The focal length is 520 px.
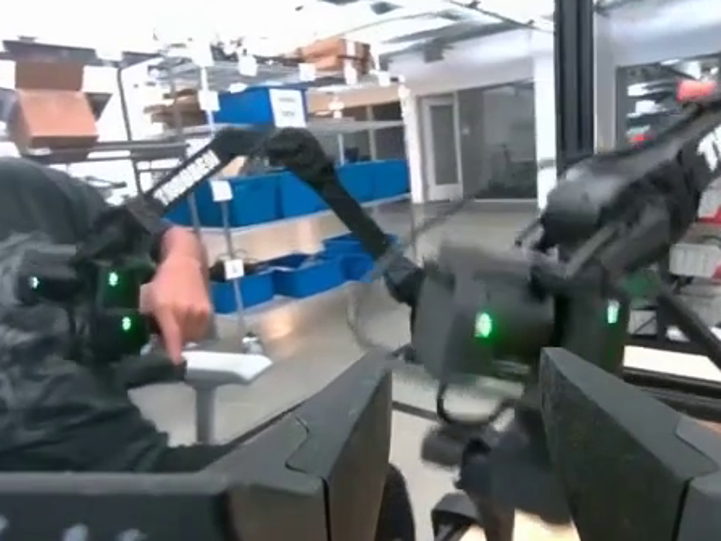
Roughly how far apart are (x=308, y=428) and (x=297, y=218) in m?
3.367

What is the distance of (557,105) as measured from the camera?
0.580 m

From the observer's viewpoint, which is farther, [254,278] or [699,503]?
[254,278]

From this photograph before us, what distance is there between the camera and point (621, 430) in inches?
2.65

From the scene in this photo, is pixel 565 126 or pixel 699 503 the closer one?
pixel 699 503

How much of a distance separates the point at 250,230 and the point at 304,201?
0.418 m

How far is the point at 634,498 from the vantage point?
0.065 metres

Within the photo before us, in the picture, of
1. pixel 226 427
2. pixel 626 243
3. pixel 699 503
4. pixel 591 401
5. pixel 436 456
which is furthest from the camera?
pixel 226 427

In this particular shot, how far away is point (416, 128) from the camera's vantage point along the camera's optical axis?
5.016 meters

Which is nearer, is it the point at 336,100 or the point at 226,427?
the point at 226,427

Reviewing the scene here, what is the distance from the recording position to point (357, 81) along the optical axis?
4818mm

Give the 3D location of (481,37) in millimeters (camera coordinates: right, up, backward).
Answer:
(1136, 2172, -4810)

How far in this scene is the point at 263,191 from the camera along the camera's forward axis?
3.230 metres

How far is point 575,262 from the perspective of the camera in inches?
11.00

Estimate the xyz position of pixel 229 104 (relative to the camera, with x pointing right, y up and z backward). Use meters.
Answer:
(-0.736, 0.947, -3.077)

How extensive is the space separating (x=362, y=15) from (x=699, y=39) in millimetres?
2778

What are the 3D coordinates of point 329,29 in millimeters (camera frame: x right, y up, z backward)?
(-261, 2130, -4698)

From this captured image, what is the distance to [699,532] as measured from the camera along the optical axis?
0.051 m

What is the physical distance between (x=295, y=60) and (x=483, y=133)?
1.828 meters

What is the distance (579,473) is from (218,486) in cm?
6.7

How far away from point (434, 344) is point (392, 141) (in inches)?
191.39

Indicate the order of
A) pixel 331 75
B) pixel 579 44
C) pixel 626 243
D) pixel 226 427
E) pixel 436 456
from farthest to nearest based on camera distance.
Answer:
pixel 331 75 > pixel 226 427 > pixel 579 44 > pixel 436 456 > pixel 626 243

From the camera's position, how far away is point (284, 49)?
4.494 m
